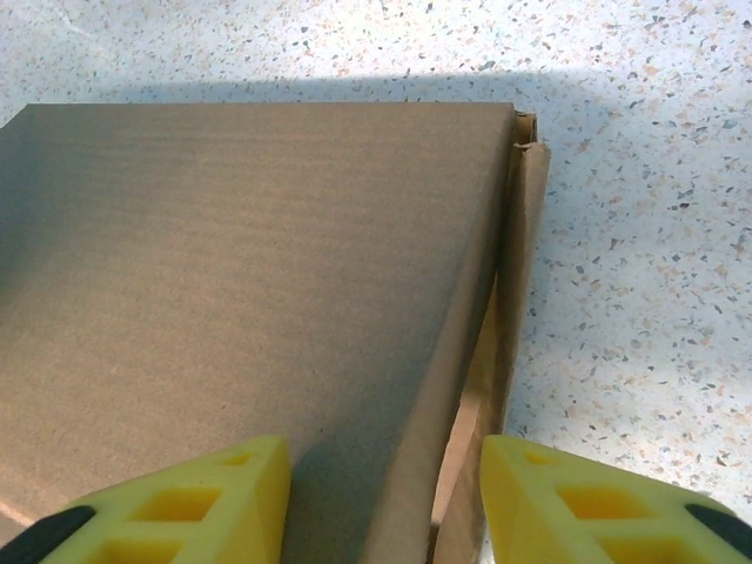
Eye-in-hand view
Measure the sideways offset of the cardboard seen at (x=226, y=275) from the jaws. Roughly is fine.
48 millimeters left
wrist cam: the cardboard seen at (x=226, y=275) above or below the jaws' center line, how far
Roughly is fine.
13 millimeters up
